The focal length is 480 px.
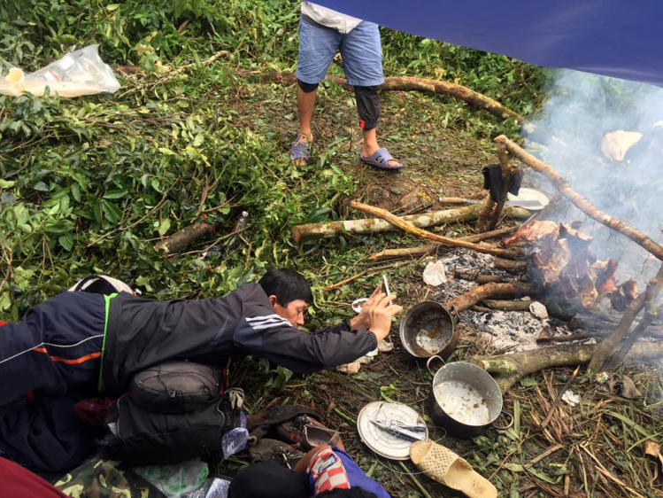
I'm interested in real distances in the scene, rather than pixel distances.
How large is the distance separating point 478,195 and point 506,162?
1254mm

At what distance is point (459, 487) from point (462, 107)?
16.5 feet

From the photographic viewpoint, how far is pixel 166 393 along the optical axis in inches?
96.1

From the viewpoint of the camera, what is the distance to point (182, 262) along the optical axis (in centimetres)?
373

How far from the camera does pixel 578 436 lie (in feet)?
10.0

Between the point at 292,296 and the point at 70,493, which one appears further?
the point at 292,296

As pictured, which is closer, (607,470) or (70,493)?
(70,493)

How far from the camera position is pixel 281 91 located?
19.6ft

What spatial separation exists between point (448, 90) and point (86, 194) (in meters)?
4.72

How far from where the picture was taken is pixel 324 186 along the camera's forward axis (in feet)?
15.0

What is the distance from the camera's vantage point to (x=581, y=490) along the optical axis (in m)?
2.86

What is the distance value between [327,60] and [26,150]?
2788 millimetres

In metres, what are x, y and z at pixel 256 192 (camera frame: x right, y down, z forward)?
(-0.67, -0.50, 4.23)

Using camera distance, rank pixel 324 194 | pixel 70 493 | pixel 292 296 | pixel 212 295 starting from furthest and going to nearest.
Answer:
1. pixel 324 194
2. pixel 212 295
3. pixel 292 296
4. pixel 70 493

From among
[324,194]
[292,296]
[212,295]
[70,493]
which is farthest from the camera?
[324,194]

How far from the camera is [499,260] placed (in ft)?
13.2

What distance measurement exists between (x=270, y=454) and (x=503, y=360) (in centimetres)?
169

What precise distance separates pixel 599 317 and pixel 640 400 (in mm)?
619

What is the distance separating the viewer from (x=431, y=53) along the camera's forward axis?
22.9 ft

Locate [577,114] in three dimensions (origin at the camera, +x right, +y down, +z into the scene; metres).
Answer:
(3.19, -1.74, 6.19)

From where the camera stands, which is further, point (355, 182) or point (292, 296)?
point (355, 182)

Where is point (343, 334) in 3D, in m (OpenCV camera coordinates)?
(0.07, 0.50, 2.81)

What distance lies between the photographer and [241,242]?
4070 mm
